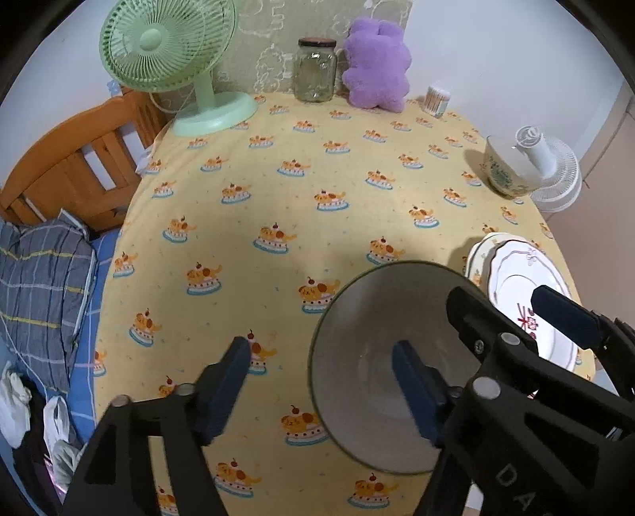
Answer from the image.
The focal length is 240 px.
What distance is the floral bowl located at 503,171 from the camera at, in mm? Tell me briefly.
The distance from the camera to the floral bowl located at 503,171 is 272 mm.
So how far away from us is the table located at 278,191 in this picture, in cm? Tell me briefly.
Looking through the camera, the table located at 278,191 is about 27.9 cm away.
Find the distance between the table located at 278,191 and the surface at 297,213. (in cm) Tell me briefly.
Between the table located at 278,191 and the surface at 297,213, the distance is 4.5 cm.
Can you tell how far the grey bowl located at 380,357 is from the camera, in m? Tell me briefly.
The depth of the grey bowl located at 380,357 is 0.153 m.
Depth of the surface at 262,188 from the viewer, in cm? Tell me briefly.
The surface at 262,188 is at a depth of 27.9 cm.
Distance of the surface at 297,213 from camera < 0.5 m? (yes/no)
yes
